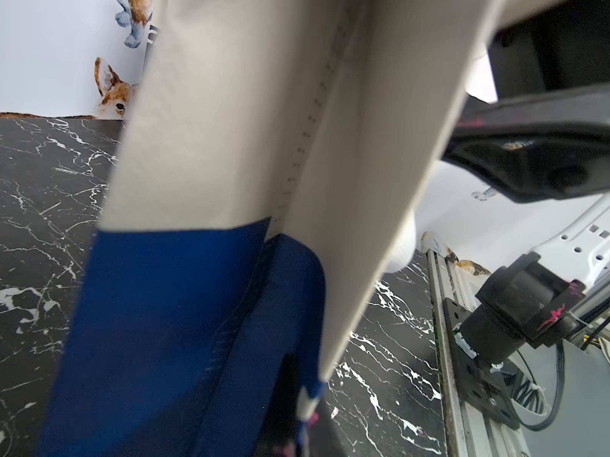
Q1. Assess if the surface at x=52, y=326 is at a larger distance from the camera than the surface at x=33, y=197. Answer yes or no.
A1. No

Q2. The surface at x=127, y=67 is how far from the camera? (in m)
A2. 0.505 m

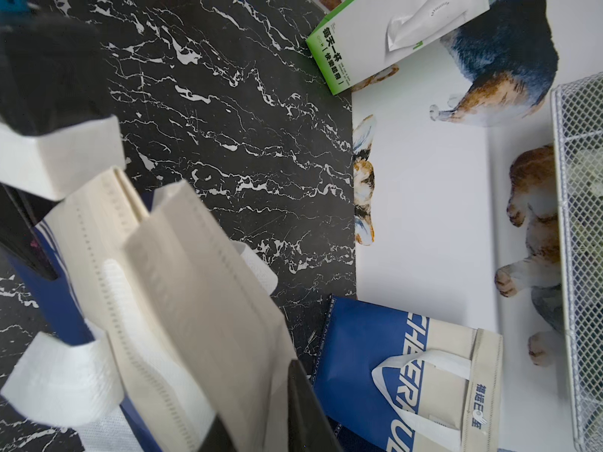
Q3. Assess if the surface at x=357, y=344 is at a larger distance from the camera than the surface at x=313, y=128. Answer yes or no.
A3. No

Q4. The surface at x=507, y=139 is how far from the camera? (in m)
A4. 0.469 m

